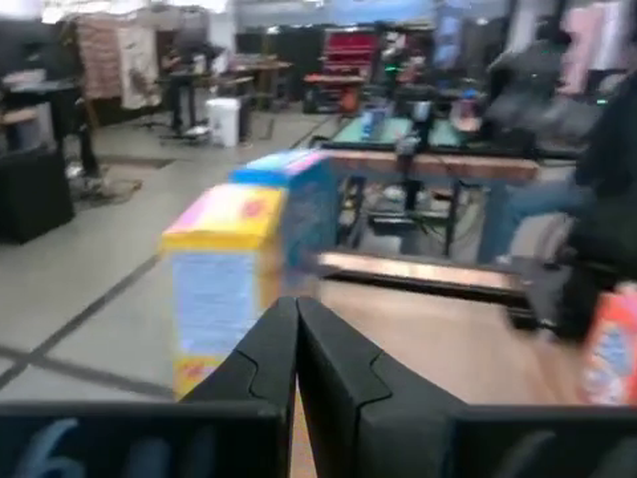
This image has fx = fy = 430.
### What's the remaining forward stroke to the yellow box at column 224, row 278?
5.9 cm along the approach axis.

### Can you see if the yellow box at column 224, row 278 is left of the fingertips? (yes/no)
Yes

